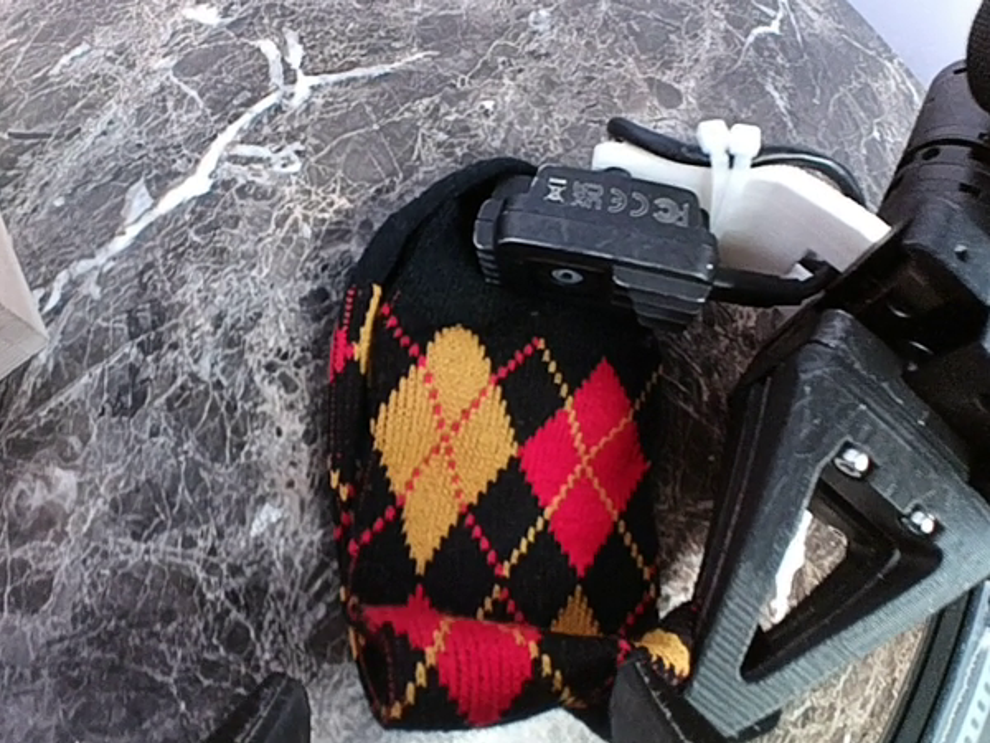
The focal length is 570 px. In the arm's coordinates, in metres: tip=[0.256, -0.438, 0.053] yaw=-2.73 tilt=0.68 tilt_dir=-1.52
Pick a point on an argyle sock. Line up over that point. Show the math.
Argyle sock: pixel (492, 411)
Where the gripper would land: (455, 692)
Offset right in the image ≈ 0.014 m
Offset up in the image ≈ 0.058 m
Image right, in the arm's axes = (cos(yaw), sin(yaw)) = (cos(-2.73), sin(-2.73)) = (-0.916, -0.400)
Image up, in the arm's axes = (-sin(yaw), cos(yaw)) = (0.400, -0.916)
Move = offset right · image right + offset up · image up = 0.014 · (-0.916, -0.400) + 0.058 · (0.400, -0.916) = (0.010, -0.059) m
Goal = tip + move = (0.256, -0.438) + (0.010, -0.059) = (0.266, -0.497) m
Distance to move = √(0.010² + (-0.059)²) = 0.060 m
Already lined up (within 0.02 m)? 0.060 ≥ 0.02, so no
